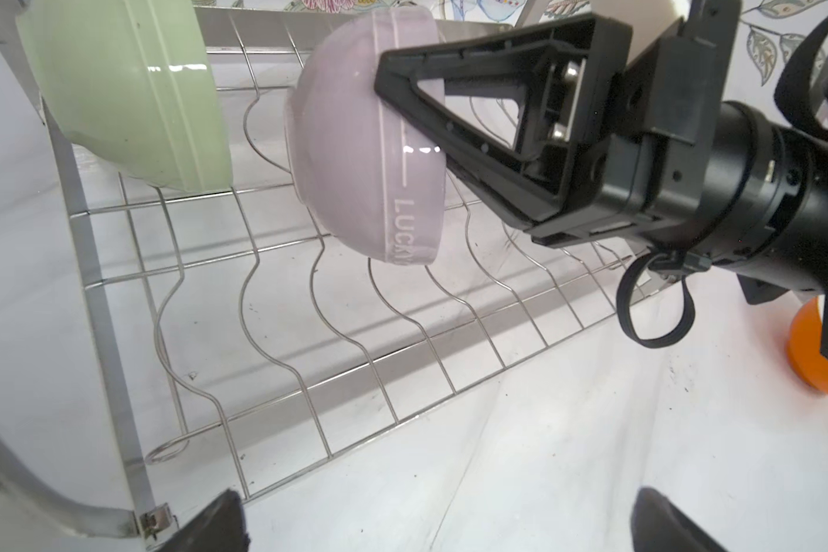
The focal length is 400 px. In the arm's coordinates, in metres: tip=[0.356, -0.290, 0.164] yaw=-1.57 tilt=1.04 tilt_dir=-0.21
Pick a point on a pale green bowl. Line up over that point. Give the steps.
Pale green bowl: at (108, 28)
Going straight down, the gripper lands at: (341, 533)
Gap right in the picture: about -0.131 m
Gap up in the picture: about 0.160 m
Picture right, in the arm's axes = (cos(yaw), sin(yaw)) = (cos(-1.57), sin(-1.57)) = (0.001, -1.000)
Picture up, in the arm's axes = (-sin(yaw), cos(yaw)) = (1.000, 0.001)
Move = gap right * picture right + gap up * picture up = -0.131 * (0.001, -1.000) + 0.160 * (1.000, 0.001) = (0.160, 0.131) m
Target = tip + move = (0.356, -0.290) + (0.160, 0.131) = (0.516, -0.159) m
Length of the move = sqrt(0.160^2 + 0.131^2) = 0.207 m
Lined up before the move (within 0.02 m)? 0.207 >= 0.02, so no
